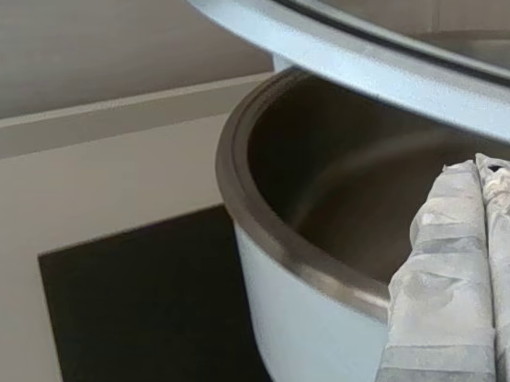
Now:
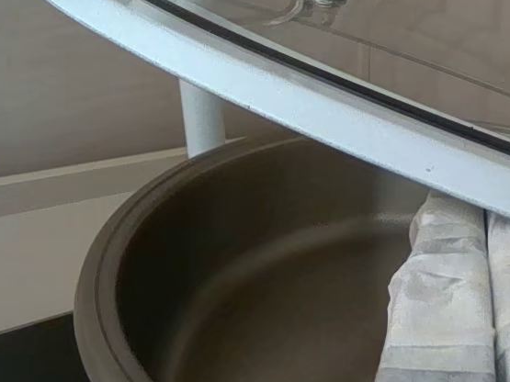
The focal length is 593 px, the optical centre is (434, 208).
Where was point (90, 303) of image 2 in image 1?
[230, 176]
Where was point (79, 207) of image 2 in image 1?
[181, 127]
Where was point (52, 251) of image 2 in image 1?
[163, 164]
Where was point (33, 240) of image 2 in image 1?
[145, 154]
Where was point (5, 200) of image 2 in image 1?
[117, 121]
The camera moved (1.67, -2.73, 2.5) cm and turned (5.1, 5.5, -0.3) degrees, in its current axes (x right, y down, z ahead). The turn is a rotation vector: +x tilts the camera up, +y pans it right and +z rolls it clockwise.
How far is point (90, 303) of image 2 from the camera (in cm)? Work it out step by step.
Match in image 1: (230, 176)
Lens distortion: small
Without the rotation = (230, 176) rotated by (-5.1, -5.5, 0.3) degrees = (164, 227)
Disparity in y = 227 − 303 = -76 px
Pixels from centre = 227 − 208 = 19 px
Depth = (focal length × move down − pixels from centre × move ahead) ÷ disparity = (593 × (-2.73) − 19 × 2.5) ÷ (-76) = (-1618.89 − 47.5) ÷ (-76) = -1666.39 ÷ (-76) = 21.9 cm
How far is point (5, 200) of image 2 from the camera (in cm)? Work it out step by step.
Match in image 1: (117, 121)
Lens distortion: too large to triangulate
Depth by eye ≈ 47.6 cm
